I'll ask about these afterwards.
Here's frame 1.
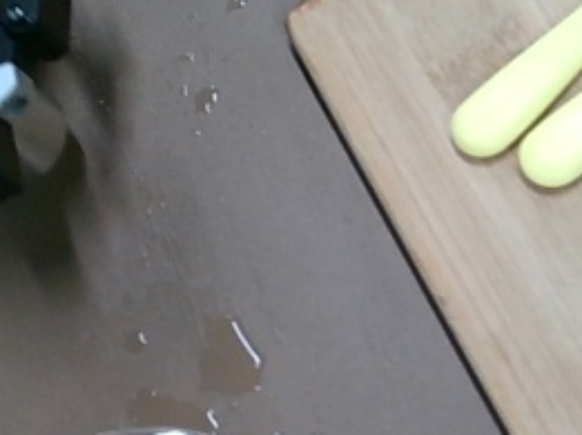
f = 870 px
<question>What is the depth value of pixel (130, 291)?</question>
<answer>34.0 centimeters</answer>
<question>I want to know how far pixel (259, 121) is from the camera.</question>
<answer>34.8 centimeters</answer>
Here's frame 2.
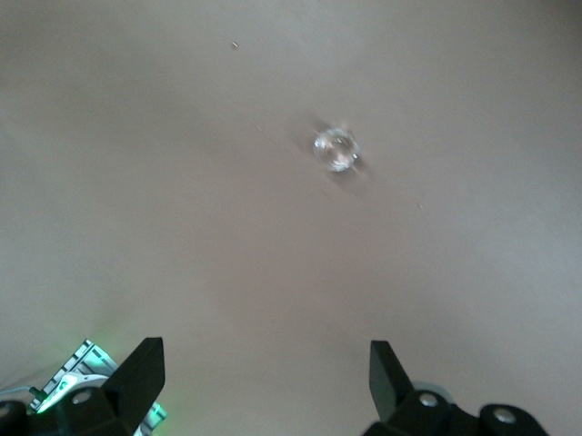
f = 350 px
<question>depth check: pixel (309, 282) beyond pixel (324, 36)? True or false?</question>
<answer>true</answer>
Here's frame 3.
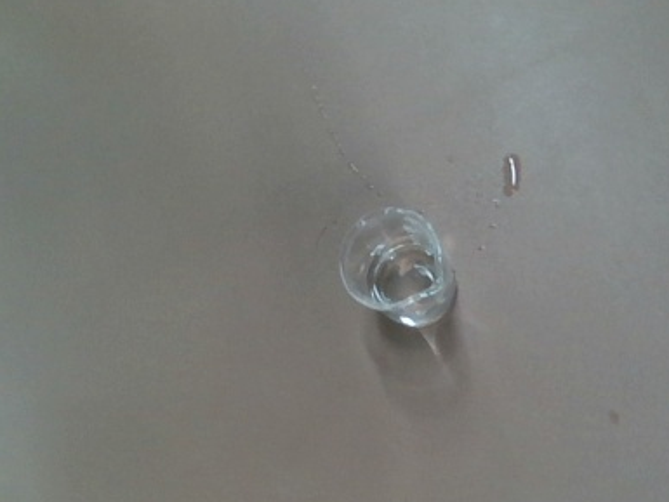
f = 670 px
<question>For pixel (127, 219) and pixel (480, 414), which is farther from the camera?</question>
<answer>pixel (127, 219)</answer>
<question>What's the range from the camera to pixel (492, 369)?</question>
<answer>33.3 centimeters</answer>
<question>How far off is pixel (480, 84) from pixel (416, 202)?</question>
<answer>7.5 centimeters</answer>
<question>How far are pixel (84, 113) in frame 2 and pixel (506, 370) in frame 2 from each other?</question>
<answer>71.5 centimeters</answer>
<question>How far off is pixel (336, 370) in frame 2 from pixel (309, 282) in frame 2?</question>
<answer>14.6 centimeters</answer>
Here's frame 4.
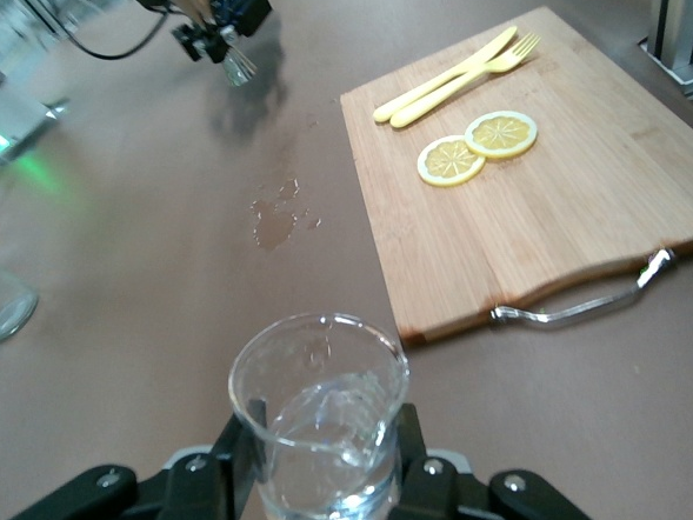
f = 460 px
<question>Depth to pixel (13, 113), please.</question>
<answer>88.3 centimeters</answer>
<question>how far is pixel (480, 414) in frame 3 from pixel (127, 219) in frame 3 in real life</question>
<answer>25.0 centimeters</answer>
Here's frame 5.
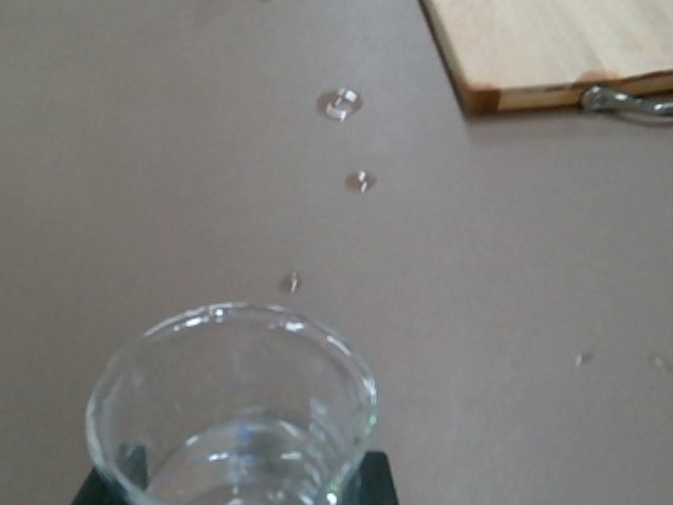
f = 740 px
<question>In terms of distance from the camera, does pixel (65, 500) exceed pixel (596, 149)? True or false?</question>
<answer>false</answer>
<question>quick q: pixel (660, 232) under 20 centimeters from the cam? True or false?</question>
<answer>false</answer>
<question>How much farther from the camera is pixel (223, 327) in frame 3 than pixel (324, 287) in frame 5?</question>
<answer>7.4 centimeters</answer>
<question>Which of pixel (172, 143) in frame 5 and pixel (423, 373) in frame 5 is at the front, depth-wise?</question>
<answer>pixel (423, 373) in frame 5</answer>
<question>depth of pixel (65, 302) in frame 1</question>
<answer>34.4 centimeters</answer>
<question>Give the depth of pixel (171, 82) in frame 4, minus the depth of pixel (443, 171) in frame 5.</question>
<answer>43.9 centimeters</answer>
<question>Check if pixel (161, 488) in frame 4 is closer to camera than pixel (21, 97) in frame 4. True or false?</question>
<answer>true</answer>
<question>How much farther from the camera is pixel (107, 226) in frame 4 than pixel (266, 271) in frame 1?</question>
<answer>25.1 centimeters</answer>
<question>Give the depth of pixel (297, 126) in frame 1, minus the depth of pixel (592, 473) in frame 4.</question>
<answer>11.7 centimeters</answer>
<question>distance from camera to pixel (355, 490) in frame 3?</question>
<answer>34.0 centimeters</answer>
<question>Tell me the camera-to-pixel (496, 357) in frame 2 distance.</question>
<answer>48.3 centimeters</answer>
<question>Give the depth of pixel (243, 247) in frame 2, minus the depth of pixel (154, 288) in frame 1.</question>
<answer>18.3 centimeters</answer>
